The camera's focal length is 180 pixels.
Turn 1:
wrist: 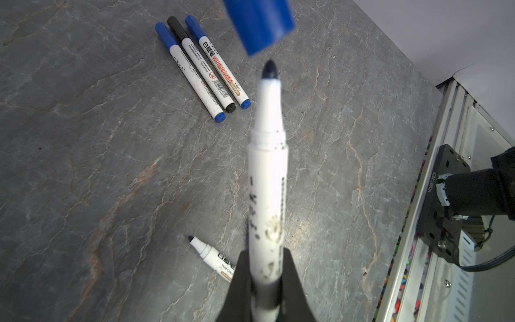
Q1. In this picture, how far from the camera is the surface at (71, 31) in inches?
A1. 7.8

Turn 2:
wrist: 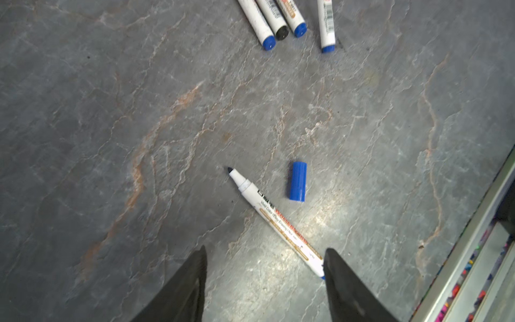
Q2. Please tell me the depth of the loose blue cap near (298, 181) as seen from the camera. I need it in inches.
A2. 6.5

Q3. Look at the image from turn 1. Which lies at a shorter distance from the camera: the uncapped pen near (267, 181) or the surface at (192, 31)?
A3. uncapped pen near (267, 181)

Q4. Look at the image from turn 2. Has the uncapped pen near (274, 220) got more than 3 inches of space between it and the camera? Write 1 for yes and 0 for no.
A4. 1

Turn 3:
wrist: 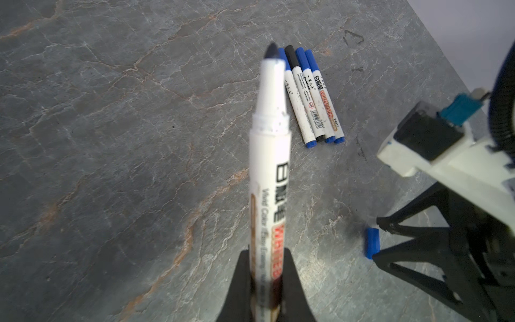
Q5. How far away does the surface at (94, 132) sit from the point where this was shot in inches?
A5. 6.9

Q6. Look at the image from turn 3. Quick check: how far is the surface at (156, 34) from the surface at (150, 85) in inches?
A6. 2.7

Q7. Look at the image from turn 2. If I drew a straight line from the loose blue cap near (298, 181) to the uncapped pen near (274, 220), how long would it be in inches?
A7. 1.5

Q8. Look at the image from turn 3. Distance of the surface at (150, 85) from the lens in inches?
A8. 8.0

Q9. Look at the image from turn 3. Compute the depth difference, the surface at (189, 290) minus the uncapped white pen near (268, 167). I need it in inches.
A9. 4.3

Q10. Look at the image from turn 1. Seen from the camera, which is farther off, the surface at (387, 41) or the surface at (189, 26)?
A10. surface at (387, 41)

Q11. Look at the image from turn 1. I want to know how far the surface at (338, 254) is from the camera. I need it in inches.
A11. 8.8

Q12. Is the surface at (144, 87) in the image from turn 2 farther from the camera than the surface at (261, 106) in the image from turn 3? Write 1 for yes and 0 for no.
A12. 1

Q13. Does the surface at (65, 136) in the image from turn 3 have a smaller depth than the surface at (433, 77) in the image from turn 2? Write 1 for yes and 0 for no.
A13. 1

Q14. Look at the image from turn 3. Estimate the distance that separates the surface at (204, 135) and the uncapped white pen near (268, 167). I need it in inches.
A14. 6.5

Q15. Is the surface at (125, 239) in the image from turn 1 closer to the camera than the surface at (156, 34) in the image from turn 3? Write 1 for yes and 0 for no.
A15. 1

